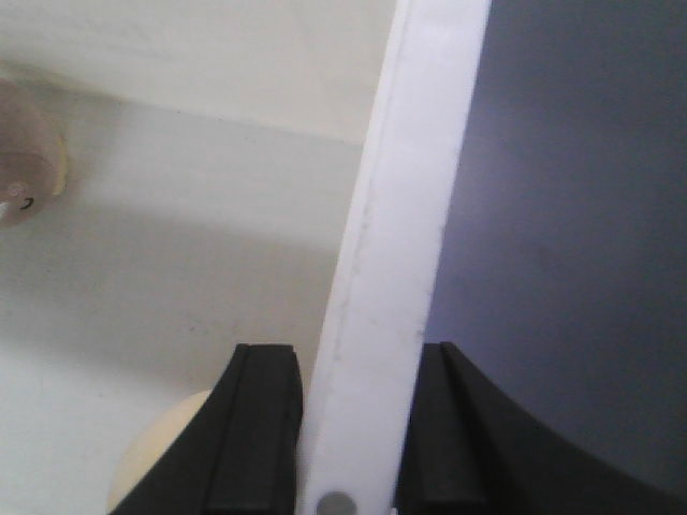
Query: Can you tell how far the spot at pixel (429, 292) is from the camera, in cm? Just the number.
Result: 9.3
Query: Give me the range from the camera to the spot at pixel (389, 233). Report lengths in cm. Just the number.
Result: 9.6
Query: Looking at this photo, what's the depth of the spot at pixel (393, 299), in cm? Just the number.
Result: 9.3
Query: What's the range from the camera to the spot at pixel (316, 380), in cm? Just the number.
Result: 9.1
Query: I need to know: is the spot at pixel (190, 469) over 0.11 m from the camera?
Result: Nope.
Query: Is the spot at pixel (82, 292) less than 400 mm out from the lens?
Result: Yep.
